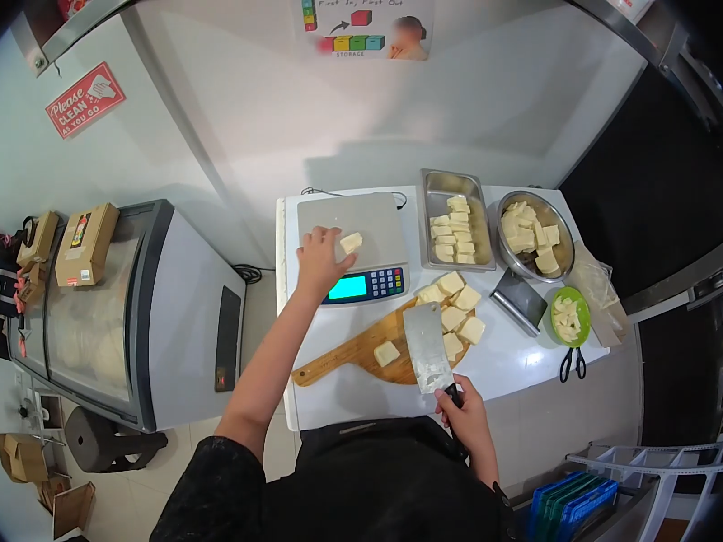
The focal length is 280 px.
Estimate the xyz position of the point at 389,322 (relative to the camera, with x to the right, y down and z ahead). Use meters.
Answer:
(0.058, 0.105, 0.560)

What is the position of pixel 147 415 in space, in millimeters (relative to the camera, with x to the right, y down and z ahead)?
(-567, 377, 496)

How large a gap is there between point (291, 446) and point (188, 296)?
0.60 metres

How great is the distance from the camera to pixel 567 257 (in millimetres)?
558

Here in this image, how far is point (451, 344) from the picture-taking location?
0.51 m

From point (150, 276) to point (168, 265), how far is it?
8.5cm

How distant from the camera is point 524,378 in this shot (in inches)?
21.04

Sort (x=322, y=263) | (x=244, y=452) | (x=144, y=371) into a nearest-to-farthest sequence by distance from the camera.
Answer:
(x=244, y=452)
(x=322, y=263)
(x=144, y=371)

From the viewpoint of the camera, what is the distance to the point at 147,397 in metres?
0.52

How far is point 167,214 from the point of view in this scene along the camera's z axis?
0.67m

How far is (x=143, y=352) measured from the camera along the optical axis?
53.3 cm

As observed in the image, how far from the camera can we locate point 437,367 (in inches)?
16.48

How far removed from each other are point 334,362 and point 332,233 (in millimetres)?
247

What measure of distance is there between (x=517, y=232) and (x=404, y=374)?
1.388 feet

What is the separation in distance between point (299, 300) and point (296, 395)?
0.23 m

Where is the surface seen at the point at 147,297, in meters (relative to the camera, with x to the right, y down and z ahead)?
(-0.565, 0.061, 0.572)

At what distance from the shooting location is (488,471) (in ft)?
0.91

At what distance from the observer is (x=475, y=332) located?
0.51 meters

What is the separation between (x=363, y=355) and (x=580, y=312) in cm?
57.9

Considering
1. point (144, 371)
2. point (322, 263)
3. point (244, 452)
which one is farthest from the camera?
point (144, 371)

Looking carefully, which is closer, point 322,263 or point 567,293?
point 322,263
